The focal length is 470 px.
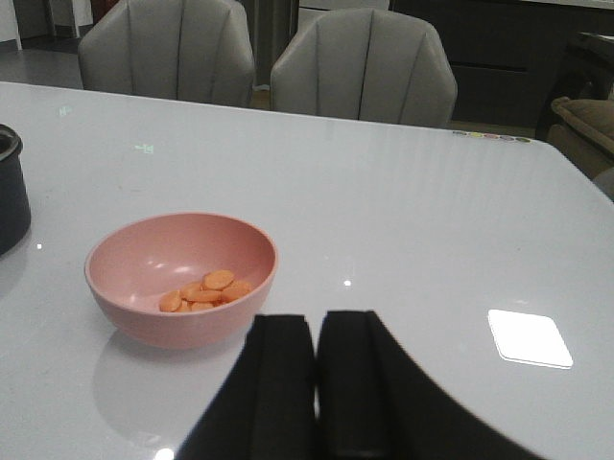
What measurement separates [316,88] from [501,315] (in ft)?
3.252

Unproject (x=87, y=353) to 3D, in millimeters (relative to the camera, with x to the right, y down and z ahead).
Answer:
(-153, 95, 336)

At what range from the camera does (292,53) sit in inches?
48.56

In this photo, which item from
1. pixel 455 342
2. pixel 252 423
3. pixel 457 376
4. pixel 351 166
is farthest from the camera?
pixel 351 166

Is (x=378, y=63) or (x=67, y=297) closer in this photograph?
(x=67, y=297)

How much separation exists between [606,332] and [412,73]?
3.207 feet

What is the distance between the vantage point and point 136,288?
1.229ft

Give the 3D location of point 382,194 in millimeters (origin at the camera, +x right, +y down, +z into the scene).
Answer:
(101, -32, 612)

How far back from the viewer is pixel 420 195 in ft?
2.029

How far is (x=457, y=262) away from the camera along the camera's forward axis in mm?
480

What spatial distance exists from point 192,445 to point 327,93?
1.291 m

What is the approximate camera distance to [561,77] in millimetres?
2003

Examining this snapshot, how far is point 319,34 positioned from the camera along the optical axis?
1.272 metres

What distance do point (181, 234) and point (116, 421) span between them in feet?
0.527

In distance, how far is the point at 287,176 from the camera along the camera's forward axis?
63.9cm

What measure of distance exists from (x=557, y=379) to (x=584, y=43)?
6.534ft

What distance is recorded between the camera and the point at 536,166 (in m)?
0.747

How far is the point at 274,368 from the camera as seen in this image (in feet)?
0.319

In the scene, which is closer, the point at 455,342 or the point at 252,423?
the point at 252,423

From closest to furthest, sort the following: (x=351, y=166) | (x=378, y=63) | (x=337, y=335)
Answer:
(x=337, y=335) < (x=351, y=166) < (x=378, y=63)

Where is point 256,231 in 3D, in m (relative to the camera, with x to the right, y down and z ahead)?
(-0.039, 0.010, 0.386)

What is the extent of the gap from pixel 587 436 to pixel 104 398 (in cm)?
31.1

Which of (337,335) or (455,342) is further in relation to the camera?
(455,342)
